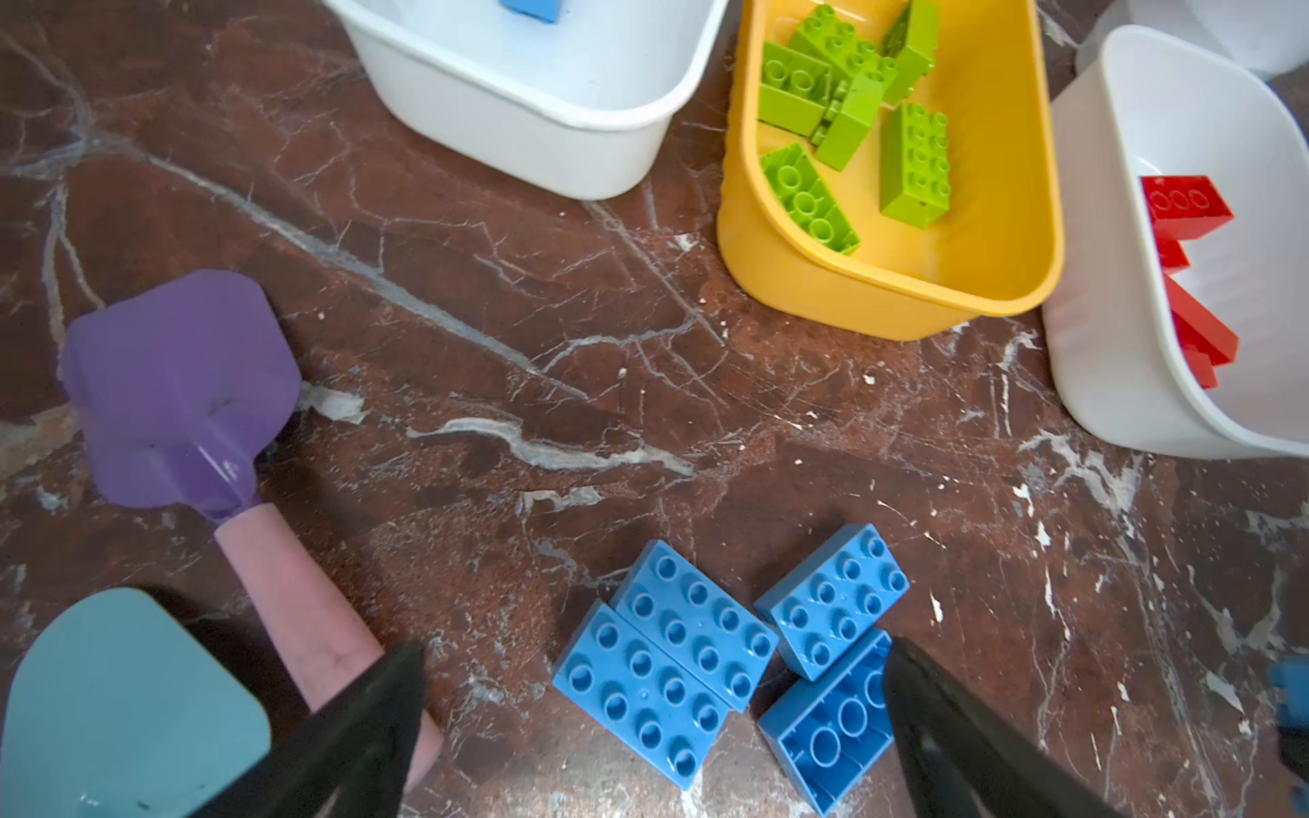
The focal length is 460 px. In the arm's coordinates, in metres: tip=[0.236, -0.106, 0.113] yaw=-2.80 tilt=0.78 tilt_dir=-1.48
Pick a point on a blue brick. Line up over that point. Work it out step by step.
Blue brick: pixel (838, 592)
Where the gripper would land: (593, 616)
Error right in the picture ≈ 0.107 m
Error up in the picture ≈ 0.005 m
Picture right, in the arm's axes = (cos(yaw), sin(yaw)) = (cos(-2.80), sin(-2.80)) = (-0.942, -0.335)
Picture up, in the arm's axes = (-sin(yaw), cos(yaw)) = (0.335, -0.942)
Move = error right × picture right + error up × picture up = 0.107 × (-0.942, -0.335) + 0.005 × (0.335, -0.942) = (-0.099, -0.041) m
Goal = tip + move = (0.236, -0.106) + (-0.099, -0.041) = (0.137, -0.147) m
Length of the move = √((-0.099)² + (-0.041)²) = 0.107 m
Lined up already (within 0.02 m)? 0.107 ≥ 0.02, so no
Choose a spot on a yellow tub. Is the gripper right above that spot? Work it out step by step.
Yellow tub: pixel (915, 282)
Where the gripper would land: (593, 616)
Error right in the picture ≈ 0.124 m
Error up in the picture ≈ 0.122 m
Picture right, in the arm's axes = (cos(yaw), sin(yaw)) = (cos(-2.80), sin(-2.80)) = (-0.942, -0.335)
Picture up, in the arm's axes = (-sin(yaw), cos(yaw)) = (0.335, -0.942)
Move = error right × picture right + error up × picture up = 0.124 × (-0.942, -0.335) + 0.122 × (0.335, -0.942) = (-0.076, -0.156) m
Goal = tip + move = (0.236, -0.106) + (-0.076, -0.156) = (0.160, -0.262) m
Length of the move = √((-0.076)² + (-0.156)²) = 0.174 m
Lined up (within 0.02 m)? 0.174 ≥ 0.02, so no
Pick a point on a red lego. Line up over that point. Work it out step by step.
Red lego: pixel (1183, 202)
Where the gripper would land: (593, 616)
Error right in the picture ≈ 0.348 m
Error up in the picture ≈ 0.211 m
Picture right, in the arm's axes = (cos(yaw), sin(yaw)) = (cos(-2.80), sin(-2.80)) = (-0.942, -0.335)
Picture up, in the arm's axes = (-sin(yaw), cos(yaw)) = (0.335, -0.942)
Move = error right × picture right + error up × picture up = 0.348 × (-0.942, -0.335) + 0.211 × (0.335, -0.942) = (-0.257, -0.315) m
Goal = tip + move = (0.236, -0.106) + (-0.257, -0.315) = (-0.021, -0.421) m
Length of the move = √((-0.257)² + (-0.315)²) = 0.407 m
Lined up already (within 0.02 m)? 0.407 ≥ 0.02, so no
